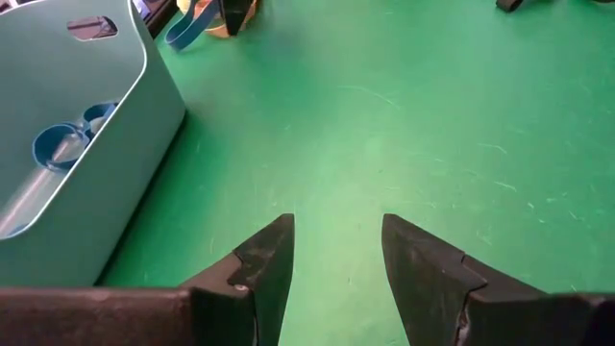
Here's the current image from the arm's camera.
[request] What's the forward offset of the teal basket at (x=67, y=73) from the fingertips along the tool axis? In centimetres, please. Answer in JSON.
[reply] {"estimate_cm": 26.1}
[request] do i go right to grab the teal basket? Answer in JSON.
[reply] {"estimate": false}
